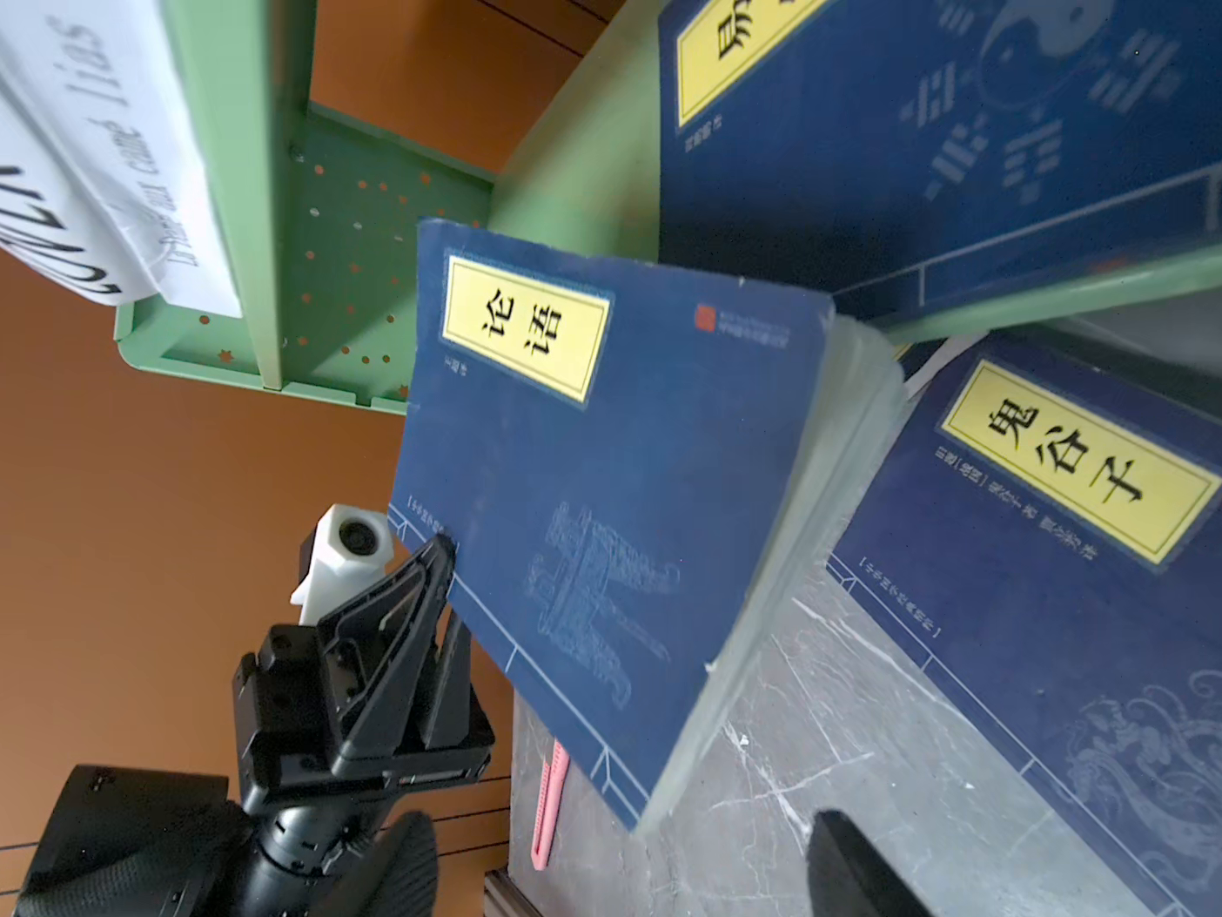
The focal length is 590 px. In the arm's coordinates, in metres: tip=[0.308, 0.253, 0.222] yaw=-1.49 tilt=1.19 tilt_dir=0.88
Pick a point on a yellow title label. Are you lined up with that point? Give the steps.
Yellow title label: at (1139, 491)
Where the gripper would land, going straight down: (1145, 745)
Offset right in the image ≈ 0.014 m
Offset up in the image ≈ 0.076 m
Image right, in the arm's axes = (cos(yaw), sin(yaw)) = (cos(-1.49), sin(-1.49)) = (0.081, -0.997)
Image up, in the arm's axes = (-sin(yaw), cos(yaw)) = (0.997, 0.081)
Move = offset right × image right + offset up × image up = 0.014 × (0.081, -0.997) + 0.076 × (0.997, 0.081) = (0.077, -0.008) m
Goal = tip + move = (0.308, 0.253) + (0.077, -0.008) = (0.385, 0.245) m
Distance to move = √(0.077² + (-0.008)²) = 0.077 m
Lined up (within 0.02 m)? 0.077 ≥ 0.02, so no
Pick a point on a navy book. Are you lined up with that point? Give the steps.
Navy book: at (1191, 622)
Where the gripper would land, going straight down: (1145, 745)
Offset right in the image ≈ 0.019 m
Offset up in the image ≈ 0.037 m
Image right, in the arm's axes = (cos(yaw), sin(yaw)) = (cos(-1.49), sin(-1.49)) = (0.081, -0.997)
Image up, in the arm's axes = (-sin(yaw), cos(yaw)) = (0.997, 0.081)
Move = offset right × image right + offset up × image up = 0.019 × (0.081, -0.997) + 0.037 × (0.997, 0.081) = (0.038, -0.016) m
Goal = tip + move = (0.308, 0.253) + (0.038, -0.016) = (0.346, 0.237) m
Distance to move = √(0.038² + (-0.016)²) = 0.041 m
Lined up (within 0.02 m)? 0.041 ≥ 0.02, so no
